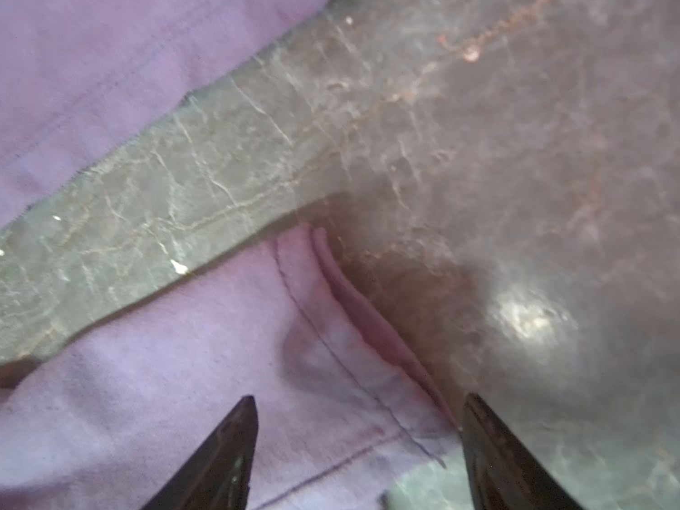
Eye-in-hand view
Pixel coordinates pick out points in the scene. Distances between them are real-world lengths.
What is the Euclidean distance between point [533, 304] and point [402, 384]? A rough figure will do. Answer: approximately 2 inches
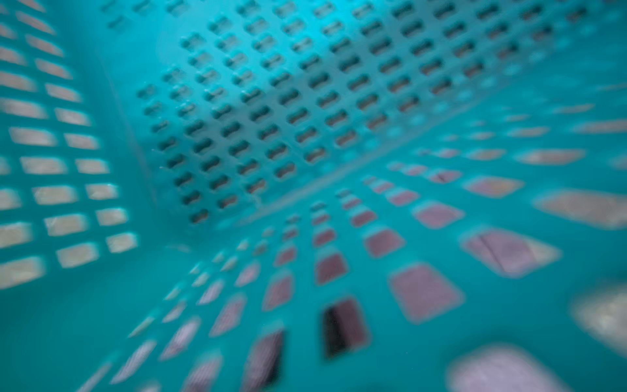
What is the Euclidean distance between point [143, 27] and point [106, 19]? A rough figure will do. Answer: approximately 1 inch
